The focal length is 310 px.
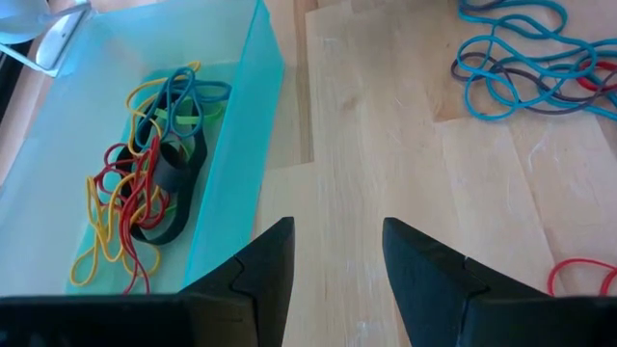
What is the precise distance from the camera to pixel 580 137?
18.4cm

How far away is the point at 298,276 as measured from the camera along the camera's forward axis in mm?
206

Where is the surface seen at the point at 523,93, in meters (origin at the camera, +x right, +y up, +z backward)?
(0.139, 0.054, -0.203)

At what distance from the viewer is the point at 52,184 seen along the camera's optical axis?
0.858ft

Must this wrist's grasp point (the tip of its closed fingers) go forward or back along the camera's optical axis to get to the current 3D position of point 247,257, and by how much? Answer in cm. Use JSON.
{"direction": "back", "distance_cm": 3.6}

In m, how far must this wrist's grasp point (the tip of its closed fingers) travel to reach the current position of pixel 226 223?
0.102

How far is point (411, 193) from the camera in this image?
0.203m

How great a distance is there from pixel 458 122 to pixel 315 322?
0.526ft

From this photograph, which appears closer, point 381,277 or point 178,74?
point 381,277

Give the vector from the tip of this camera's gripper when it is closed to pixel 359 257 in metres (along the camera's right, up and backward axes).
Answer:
(0.020, -0.033, -0.089)

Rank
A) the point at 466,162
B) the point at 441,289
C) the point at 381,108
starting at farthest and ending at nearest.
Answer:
the point at 381,108
the point at 466,162
the point at 441,289

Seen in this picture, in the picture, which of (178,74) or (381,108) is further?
(178,74)

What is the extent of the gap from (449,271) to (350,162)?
160 mm

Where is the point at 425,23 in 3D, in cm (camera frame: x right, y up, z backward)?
(9.1, 12.2, -24.7)

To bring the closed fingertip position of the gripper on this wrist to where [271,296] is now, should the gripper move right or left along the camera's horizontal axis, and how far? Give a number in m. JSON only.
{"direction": "left", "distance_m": 0.019}

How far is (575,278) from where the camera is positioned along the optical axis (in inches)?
6.33

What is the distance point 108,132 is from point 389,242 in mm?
316

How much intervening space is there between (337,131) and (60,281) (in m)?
0.267

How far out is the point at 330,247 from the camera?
0.206m

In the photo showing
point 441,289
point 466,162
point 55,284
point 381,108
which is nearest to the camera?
point 441,289

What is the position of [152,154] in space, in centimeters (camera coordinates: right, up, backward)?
(-12.1, 1.7, -23.7)

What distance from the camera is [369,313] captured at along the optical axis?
0.185 metres

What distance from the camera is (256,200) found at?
0.771 feet

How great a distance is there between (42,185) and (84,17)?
25.7 cm

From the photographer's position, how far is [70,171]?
277mm

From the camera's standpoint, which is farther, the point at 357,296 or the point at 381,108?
the point at 381,108

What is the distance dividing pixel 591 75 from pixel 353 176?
0.160m
